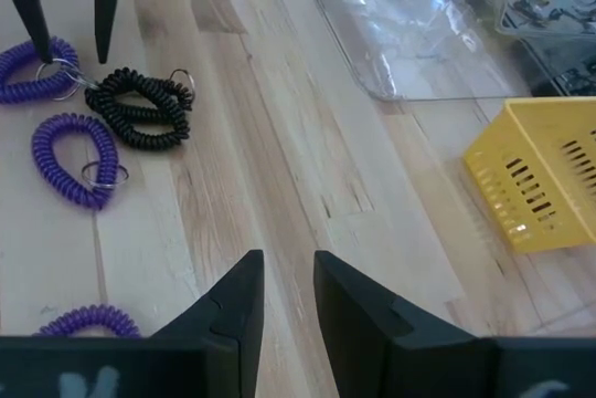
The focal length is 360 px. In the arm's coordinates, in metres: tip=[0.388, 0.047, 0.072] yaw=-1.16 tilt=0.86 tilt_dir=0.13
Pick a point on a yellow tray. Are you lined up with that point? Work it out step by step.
Yellow tray: pixel (536, 155)
Spot straight below the gripper: (223, 309)
Error right in the picture ≈ 0.198 m
Error up in the picture ≈ 0.100 m
Picture right, in the arm's axes = (cos(yaw), sin(yaw)) = (cos(-1.16), sin(-1.16)) = (0.399, -0.917)
Picture up, in the arm's axes = (-sin(yaw), cos(yaw)) = (0.917, 0.399)
Move = error right × picture right + error up × picture up = 0.198 × (0.399, -0.917) + 0.100 × (0.917, 0.399) = (0.171, -0.142) m
Target = tip + move = (0.388, 0.047) + (0.171, -0.142) = (0.559, -0.095) m
Distance to move = √(0.171² + (-0.142)²) = 0.222 m
Lined up (within 0.02 m)? 0.222 ≥ 0.02, so no
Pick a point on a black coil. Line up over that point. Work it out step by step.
Black coil: pixel (167, 93)
Spot straight below the gripper: (223, 309)
Error right in the picture ≈ -0.043 m
Error up in the picture ≈ 0.117 m
Picture right, in the arm's axes = (cos(yaw), sin(yaw)) = (cos(-1.16), sin(-1.16)) = (0.399, -0.917)
Picture up, in the arm's axes = (-sin(yaw), cos(yaw)) = (0.917, 0.399)
Move = error right × picture right + error up × picture up = -0.043 × (0.399, -0.917) + 0.117 × (0.917, 0.399) = (0.090, 0.086) m
Target = tip + move = (0.388, 0.047) + (0.090, 0.086) = (0.478, 0.133) m
Distance to move = √(0.090² + 0.086²) = 0.124 m
Lined up to begin with (within 0.02 m)? 0.124 ≥ 0.02, so no
